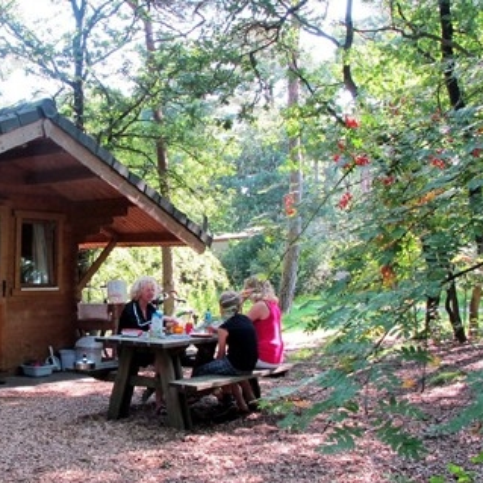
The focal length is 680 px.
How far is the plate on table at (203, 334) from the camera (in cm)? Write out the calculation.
Edges: (189, 334), (214, 334)
True size: about 25.2 cm
Size in pixels = 214 - 189 = 25 px
Distance = focal length * true size / size in pixels = 680 * 25.2 / 25 = 685.4 cm
